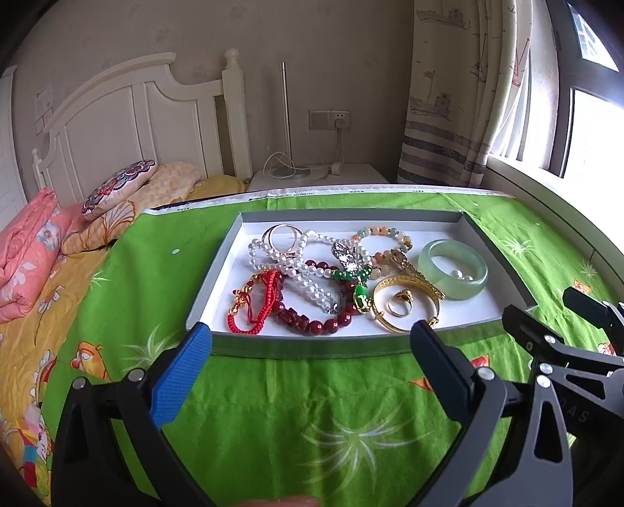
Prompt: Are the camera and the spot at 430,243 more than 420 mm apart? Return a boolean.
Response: False

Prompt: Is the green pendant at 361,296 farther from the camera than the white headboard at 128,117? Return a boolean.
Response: False

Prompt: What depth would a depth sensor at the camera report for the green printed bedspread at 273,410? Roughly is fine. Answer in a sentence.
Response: It's about 129 mm away.

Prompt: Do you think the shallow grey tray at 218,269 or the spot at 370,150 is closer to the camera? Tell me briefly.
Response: the shallow grey tray at 218,269

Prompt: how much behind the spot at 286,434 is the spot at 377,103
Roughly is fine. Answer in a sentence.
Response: The spot at 377,103 sits 735 mm further back.

